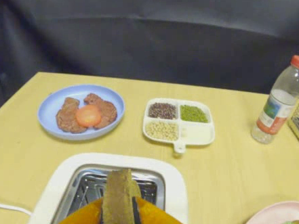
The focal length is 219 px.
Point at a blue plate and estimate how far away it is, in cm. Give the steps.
Location: (48, 110)
Opposite edges: (39, 121), (124, 103)
Apparent span = √((124 - 39)² + (121 - 103)²) = 87 px
Real span ≈ 20.7 cm
Depth = focal length × real span / apparent span = 219 × 20.7 / 87 = 52.1 cm
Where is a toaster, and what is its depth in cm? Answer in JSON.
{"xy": [173, 180], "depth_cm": 17.5}
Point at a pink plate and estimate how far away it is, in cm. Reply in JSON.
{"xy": [280, 211], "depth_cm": 26.4}
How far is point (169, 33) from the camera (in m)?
0.677
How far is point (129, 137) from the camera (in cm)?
46.1
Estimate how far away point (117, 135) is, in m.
0.468
